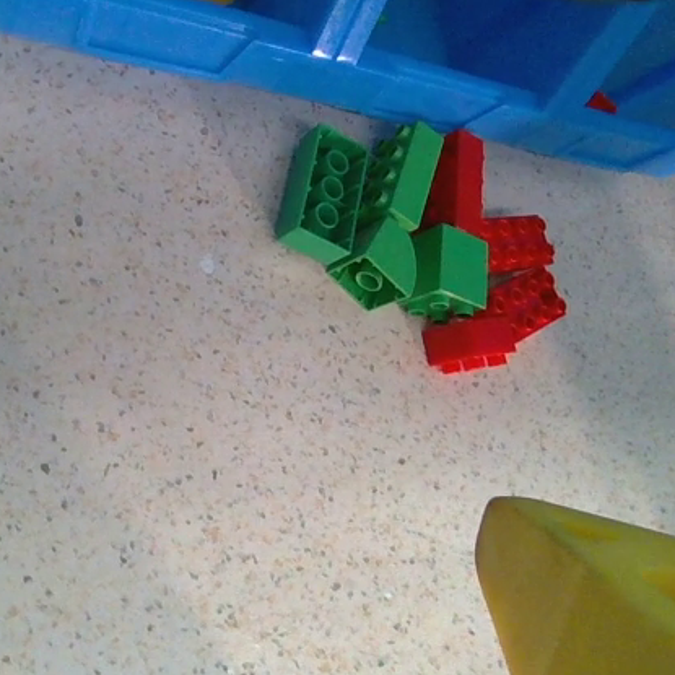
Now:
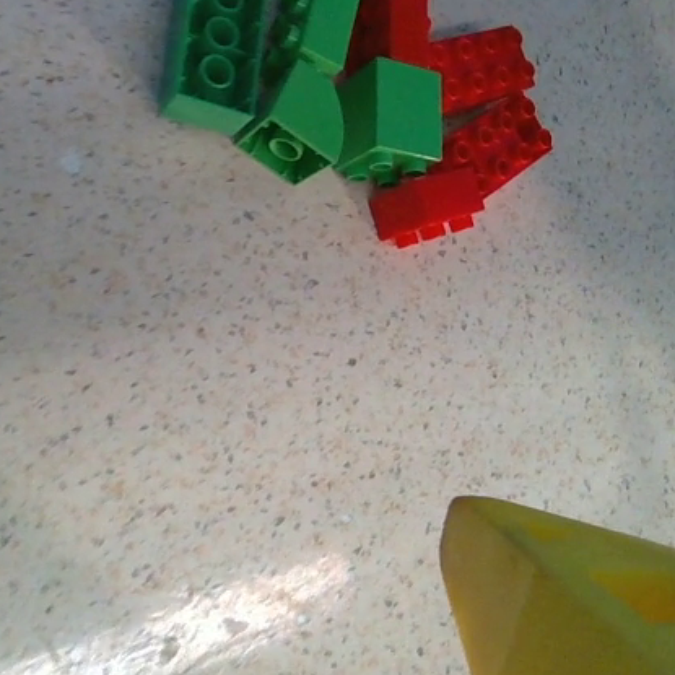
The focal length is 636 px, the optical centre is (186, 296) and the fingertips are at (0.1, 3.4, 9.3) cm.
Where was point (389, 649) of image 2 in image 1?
out of view
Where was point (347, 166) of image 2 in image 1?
[411, 302]
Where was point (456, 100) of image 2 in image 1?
[496, 264]
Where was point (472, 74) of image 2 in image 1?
[508, 246]
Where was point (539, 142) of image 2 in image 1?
[556, 307]
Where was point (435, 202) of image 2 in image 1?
[477, 340]
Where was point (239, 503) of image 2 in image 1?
[306, 564]
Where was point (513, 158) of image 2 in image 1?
[536, 316]
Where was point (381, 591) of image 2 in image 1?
[414, 668]
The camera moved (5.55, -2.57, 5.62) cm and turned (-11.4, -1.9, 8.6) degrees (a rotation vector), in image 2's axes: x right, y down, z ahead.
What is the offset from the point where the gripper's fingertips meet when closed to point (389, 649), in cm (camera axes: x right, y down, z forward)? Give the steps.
Match in image 1: out of view, so can't triangulate
Depth ≈ 25.0 cm
Right of the camera ≈ 8.1 cm
Down from the camera ≈ 14.1 cm
Offset = (right, down, depth) - fingertips = (8.1, 14.1, 25.0) - (0.1, 3.4, 9.3) = (8.0, 10.7, 15.7) cm
Between the fingers? no
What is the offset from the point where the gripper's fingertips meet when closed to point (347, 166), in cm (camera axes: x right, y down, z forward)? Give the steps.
Match in image 1: (411, 302)
Lens distortion: small
Corrected for the turn = (411, 302) rotated by (11.4, 1.9, -8.6) degrees = (429, 137)
Disparity in x = 429 - 347 = 82 px
Pixels from centre = 429 - 186 = 243 px
Depth = (focal length · move right - pixels from centre · move ahead) / disparity = (636 · 5.55 - 243 · 5.62) / 82 = (3529.8 - 1365.66) / 82 = 2164.14 / 82 = 26.4 cm
Right of the camera = (x - centre x) · depth / focal length = (347 - 186) · 26.4 / 636 = 6.7 cm
Down from the camera = (y - centre y) · depth / focal length = (166 - 296) · 26.4 / 636 = -5.4 cm
Offset = (right, down, depth) - fingertips = (6.7, -5.4, 26.4) - (0.1, 3.4, 9.3) = (6.6, -8.8, 17.1) cm
Between the fingers? no
